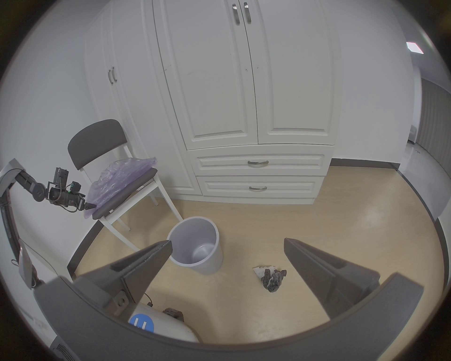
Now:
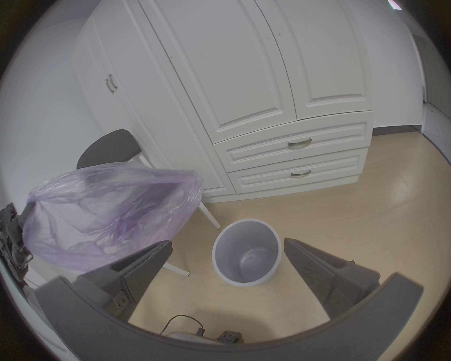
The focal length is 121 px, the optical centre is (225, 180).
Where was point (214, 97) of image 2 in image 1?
[193, 112]
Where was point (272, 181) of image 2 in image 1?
[233, 190]
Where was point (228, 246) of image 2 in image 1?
[182, 236]
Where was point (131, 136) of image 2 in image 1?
[120, 127]
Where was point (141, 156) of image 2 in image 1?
[125, 146]
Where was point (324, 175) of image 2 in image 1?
[279, 193]
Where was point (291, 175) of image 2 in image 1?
[249, 188]
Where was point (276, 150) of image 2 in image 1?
[238, 165]
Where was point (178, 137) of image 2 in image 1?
[160, 138]
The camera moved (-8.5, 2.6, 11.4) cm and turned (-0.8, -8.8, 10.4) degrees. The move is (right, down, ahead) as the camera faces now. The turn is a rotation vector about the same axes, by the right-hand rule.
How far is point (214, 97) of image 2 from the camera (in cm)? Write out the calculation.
Match in image 1: (193, 112)
Lens distortion: too large to triangulate
Estimated depth ≈ 43.7 cm
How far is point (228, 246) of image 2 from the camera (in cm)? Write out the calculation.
Match in image 1: (182, 236)
Lens distortion: too large to triangulate
Estimated depth ≈ 44.8 cm
